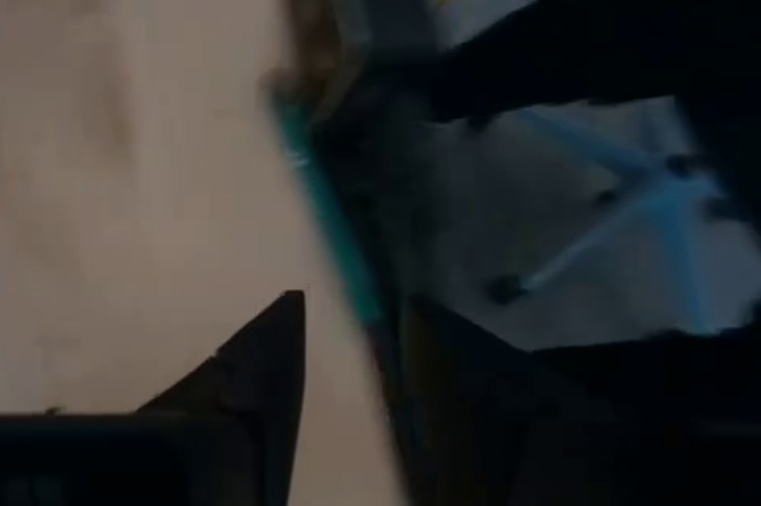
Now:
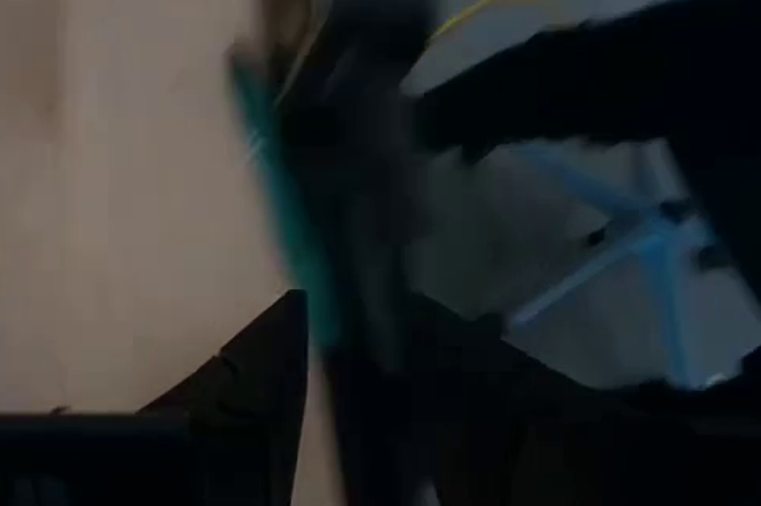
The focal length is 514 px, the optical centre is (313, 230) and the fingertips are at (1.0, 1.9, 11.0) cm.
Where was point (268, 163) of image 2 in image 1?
[305, 175]
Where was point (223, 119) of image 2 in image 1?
[262, 140]
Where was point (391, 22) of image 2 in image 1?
[413, 61]
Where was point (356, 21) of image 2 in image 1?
[385, 62]
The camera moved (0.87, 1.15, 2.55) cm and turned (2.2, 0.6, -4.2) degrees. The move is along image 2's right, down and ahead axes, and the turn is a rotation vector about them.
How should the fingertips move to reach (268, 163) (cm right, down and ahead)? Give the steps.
In image 1: (305, 175)
Lens distortion: small
With the camera's turn undone = (305, 175) rotated by (-2.2, -0.6, 4.2) degrees = (303, 194)
Disparity in x = 303 - 268 = 35 px
Pixels from centre = 303 - 313 = -10 px
Depth = (focal length * move right - pixels from centre * move ahead) / disparity = (514 * 0.87 - (-10) * 2.55) / 35 = (447.18 - (-25.5)) / 35 = 472.68 / 35 = 13.5 cm
Right of the camera = (x - centre x) * depth / focal length = (268 - 313) * 13.5 / 514 = -1.2 cm
Down from the camera = (y - centre y) * depth / focal length = (163 - 230) * 13.5 / 514 = -1.8 cm
Offset = (right, down, depth) - fingertips = (-1.2, -1.8, 13.5) - (1.0, 1.9, 11.0) = (-2.2, -3.7, 2.5) cm
Is that point where the fingertips would close? no
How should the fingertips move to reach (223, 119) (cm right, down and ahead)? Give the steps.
In image 1: (262, 140)
Lens distortion: small
With the camera's turn undone = (262, 140) rotated by (-2.2, -0.6, 4.2) degrees = (263, 156)
Disparity in x = 263 - 223 = 40 px
Pixels from centre = 263 - 313 = -50 px
Depth = (focal length * move right - pixels from centre * move ahead) / disparity = (514 * 0.87 - (-50) * 2.55) / 40 = (447.18 - (-127.5)) / 40 = 574.68 / 40 = 14.4 cm
Right of the camera = (x - centre x) * depth / focal length = (223 - 313) * 14.4 / 514 = -2.5 cm
Down from the camera = (y - centre y) * depth / focal length = (119 - 230) * 14.4 / 514 = -3.1 cm
Offset = (right, down, depth) - fingertips = (-2.5, -3.1, 14.4) - (1.0, 1.9, 11.0) = (-3.5, -5.0, 3.4) cm
Is that point where the fingertips would close? no
